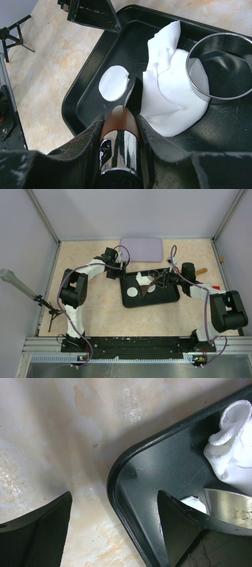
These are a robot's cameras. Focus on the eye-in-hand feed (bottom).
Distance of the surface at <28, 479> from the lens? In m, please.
Around 0.131 m.
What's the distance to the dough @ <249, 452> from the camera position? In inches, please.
Approximately 7.5 in.
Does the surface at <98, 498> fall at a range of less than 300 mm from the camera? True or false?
True.
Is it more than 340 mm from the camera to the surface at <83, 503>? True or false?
False.
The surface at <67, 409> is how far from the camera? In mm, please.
Looks like 122 mm.
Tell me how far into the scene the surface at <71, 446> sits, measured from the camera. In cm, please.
That's 13.3 cm.
